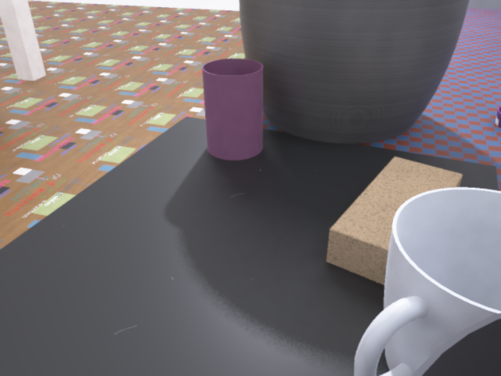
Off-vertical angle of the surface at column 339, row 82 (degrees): 8°
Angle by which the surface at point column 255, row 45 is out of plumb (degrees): 5°
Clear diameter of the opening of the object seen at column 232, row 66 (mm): 60 mm
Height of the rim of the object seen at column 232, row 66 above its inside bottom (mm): 88 mm
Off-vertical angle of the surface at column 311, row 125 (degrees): 23°
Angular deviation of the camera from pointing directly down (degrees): 59°
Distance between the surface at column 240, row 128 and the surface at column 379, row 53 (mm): 151 mm
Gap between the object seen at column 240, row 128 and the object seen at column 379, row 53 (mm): 13 mm
